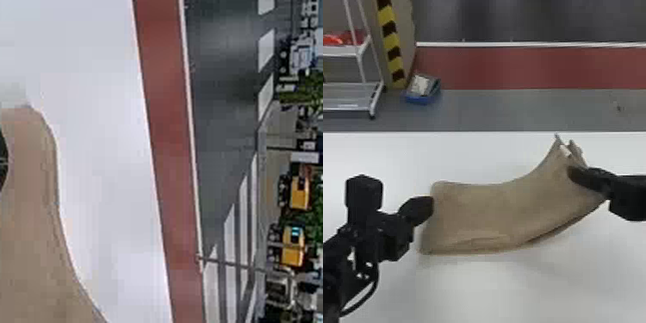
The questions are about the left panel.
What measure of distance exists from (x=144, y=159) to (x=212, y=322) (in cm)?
448.0

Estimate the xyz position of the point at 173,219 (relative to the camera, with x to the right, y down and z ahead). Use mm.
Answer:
(94, 486, 2995)

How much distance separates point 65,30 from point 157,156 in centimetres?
230.3

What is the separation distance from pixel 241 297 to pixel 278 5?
617.0 centimetres

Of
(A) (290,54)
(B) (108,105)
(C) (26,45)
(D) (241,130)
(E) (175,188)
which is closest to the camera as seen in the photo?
(C) (26,45)

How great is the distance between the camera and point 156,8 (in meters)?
2.41

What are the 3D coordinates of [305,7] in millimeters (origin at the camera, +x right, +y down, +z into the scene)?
(5094, -5497, 12969)

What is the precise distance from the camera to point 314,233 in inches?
386.48

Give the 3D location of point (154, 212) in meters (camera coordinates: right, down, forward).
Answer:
(-0.012, 0.074, 0.515)

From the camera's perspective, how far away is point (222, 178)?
4437mm

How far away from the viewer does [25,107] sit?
26.9 cm

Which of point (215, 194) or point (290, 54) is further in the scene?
point (290, 54)

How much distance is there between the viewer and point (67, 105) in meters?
0.32

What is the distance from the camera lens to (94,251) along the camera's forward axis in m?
0.38

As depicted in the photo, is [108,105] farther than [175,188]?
No

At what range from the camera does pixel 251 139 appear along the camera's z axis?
6017 millimetres

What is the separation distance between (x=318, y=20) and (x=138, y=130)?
14.44 meters

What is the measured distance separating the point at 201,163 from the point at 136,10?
1840 mm

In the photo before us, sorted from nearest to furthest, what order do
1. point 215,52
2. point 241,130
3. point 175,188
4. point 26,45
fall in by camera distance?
point 26,45, point 175,188, point 215,52, point 241,130

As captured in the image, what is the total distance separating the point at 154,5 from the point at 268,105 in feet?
18.81

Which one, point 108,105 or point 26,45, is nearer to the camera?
point 26,45

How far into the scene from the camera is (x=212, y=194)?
406.9 centimetres

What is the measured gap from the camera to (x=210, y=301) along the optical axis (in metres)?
4.30
